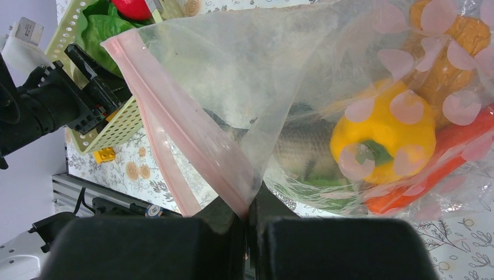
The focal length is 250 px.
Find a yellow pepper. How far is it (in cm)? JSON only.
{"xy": [386, 135], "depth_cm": 19.2}
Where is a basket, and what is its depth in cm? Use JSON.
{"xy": [120, 128], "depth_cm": 43.1}
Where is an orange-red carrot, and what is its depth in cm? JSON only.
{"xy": [457, 135], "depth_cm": 20.8}
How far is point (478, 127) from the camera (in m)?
0.21
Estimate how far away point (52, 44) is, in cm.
44.2
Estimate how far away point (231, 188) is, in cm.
9.4
